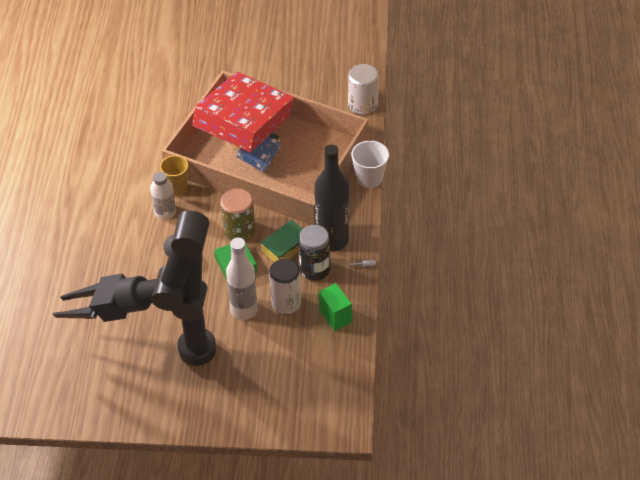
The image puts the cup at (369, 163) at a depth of 3.14 m.
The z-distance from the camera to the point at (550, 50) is 4.57 m.
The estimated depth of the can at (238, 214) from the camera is 2.94 m.
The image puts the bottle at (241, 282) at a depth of 2.78 m.
